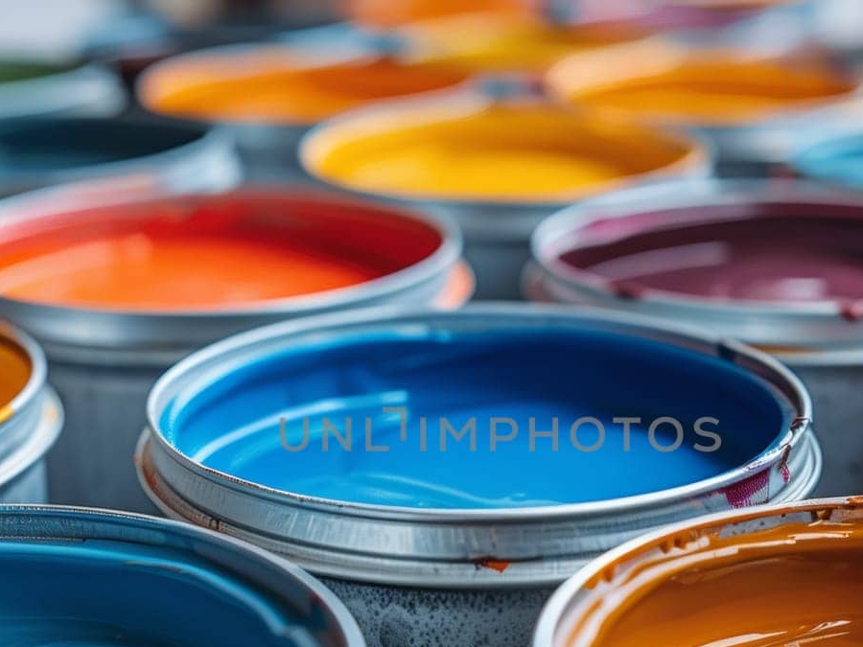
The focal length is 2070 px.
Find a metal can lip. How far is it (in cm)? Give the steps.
Location: (454, 527)
Edge pixels: (141, 481), (818, 454)
Size in the image = √((818 - 141)² + (481 - 454)²) = 678 px
Physical size ≈ 15.9 cm
Distance = focal length × physical size / size in the image = 2070 × 15.9 / 678 = 48.5 cm
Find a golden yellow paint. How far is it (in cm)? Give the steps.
Location: (493, 152)
Edge pixels: (302, 152), (701, 155)
Size in the image = √((701 - 302)² + (155 - 152)²) = 399 px
Physical size ≈ 16.0 cm
Distance = focal length × physical size / size in the image = 2070 × 16.0 / 399 = 83.0 cm
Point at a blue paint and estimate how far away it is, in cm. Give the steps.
Location: (478, 397)
Edge pixels: (161, 420), (787, 411)
Size in the image = √((787 - 161)² + (420 - 411)²) = 626 px
Physical size ≈ 17.0 cm
Distance = focal length × physical size / size in the image = 2070 × 17.0 / 626 = 56.2 cm
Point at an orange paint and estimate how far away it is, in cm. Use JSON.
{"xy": [192, 255], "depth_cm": 68.9}
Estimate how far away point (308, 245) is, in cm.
69.9
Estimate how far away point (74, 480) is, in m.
0.59
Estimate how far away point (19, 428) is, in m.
0.53
